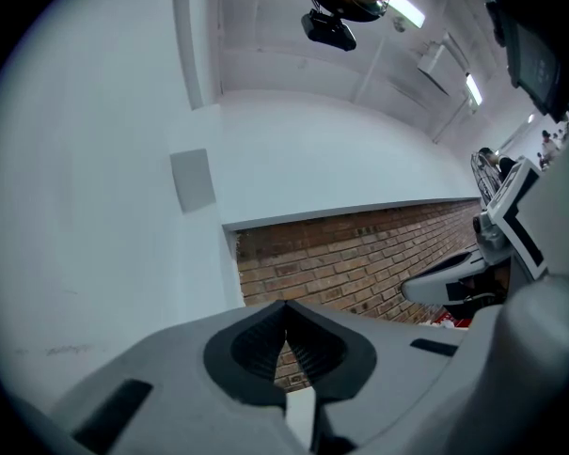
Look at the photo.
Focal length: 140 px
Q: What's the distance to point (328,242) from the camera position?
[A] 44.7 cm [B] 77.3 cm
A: [B] 77.3 cm
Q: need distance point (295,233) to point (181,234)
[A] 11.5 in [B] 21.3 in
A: [B] 21.3 in
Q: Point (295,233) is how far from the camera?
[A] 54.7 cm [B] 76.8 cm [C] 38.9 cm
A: [B] 76.8 cm
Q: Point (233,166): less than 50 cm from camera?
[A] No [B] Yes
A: [A] No
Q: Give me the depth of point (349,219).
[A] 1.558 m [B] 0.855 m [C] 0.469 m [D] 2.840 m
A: [B] 0.855 m
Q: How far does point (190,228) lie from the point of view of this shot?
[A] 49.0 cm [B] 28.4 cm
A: [A] 49.0 cm
